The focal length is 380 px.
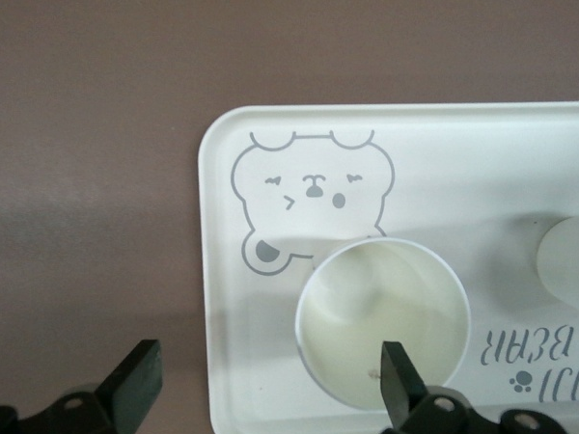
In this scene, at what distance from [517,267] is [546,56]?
140mm

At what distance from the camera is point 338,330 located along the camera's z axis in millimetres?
234

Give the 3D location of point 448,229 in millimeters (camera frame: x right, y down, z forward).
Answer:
(104, 8, 242)

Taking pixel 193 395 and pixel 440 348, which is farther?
pixel 193 395

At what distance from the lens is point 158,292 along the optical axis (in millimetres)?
237

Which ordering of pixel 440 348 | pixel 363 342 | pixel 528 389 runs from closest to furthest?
1. pixel 440 348
2. pixel 363 342
3. pixel 528 389

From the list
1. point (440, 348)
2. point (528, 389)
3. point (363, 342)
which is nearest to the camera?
point (440, 348)

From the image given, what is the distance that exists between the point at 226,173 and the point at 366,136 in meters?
0.09

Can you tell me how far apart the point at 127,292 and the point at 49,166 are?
0.301ft

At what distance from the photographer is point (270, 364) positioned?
0.24 meters

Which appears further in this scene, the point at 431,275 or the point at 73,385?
the point at 73,385

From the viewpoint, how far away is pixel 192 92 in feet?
0.77

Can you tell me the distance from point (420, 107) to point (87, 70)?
0.21m

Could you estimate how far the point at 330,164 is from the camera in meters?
0.24

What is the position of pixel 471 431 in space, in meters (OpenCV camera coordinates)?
(0.048, 0.057, 0.097)

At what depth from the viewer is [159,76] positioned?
23.2 cm

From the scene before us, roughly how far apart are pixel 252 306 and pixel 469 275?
144 mm

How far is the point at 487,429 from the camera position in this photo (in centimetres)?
9.9

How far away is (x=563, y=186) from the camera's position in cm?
24.4

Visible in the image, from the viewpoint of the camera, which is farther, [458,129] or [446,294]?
[458,129]

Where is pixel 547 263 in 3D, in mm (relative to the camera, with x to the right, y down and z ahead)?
(166, 30, 236)

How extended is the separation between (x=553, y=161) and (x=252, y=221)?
20.1cm

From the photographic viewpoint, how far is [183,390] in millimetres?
240
